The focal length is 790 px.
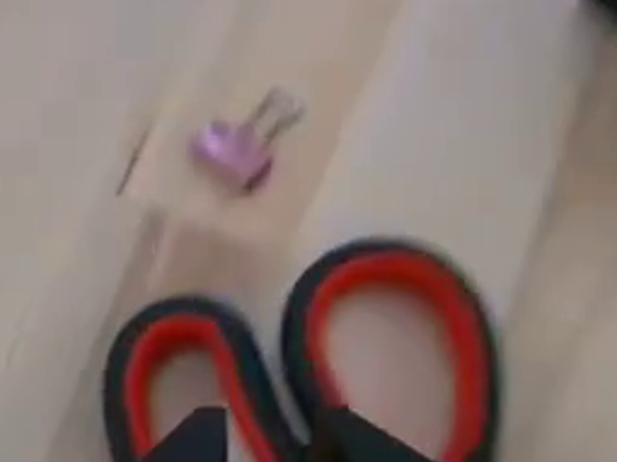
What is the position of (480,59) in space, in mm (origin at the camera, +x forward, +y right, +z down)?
(182, 36, -37)

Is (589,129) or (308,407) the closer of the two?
(308,407)

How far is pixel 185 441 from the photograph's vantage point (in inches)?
3.47

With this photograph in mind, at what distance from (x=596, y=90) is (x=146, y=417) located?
0.117 m

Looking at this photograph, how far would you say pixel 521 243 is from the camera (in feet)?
0.537

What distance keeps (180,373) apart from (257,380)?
16 mm

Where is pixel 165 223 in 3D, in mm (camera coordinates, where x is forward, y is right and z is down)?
(162, -30, -1)

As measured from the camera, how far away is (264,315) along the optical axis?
15.5 centimetres

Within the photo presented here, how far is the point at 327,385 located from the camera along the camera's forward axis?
0.143m

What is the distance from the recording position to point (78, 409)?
145 mm

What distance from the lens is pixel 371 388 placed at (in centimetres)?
15.0

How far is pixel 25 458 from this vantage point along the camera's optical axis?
0.460 feet

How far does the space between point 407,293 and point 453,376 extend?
0.018 meters

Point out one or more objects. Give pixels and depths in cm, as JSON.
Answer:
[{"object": "pink clip", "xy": [233, 148], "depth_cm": 16.9}]

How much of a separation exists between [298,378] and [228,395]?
1.3 cm

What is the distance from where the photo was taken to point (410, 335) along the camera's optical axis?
0.505 feet

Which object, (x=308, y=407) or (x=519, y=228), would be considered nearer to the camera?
(x=308, y=407)

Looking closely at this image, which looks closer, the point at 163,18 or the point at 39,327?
the point at 39,327
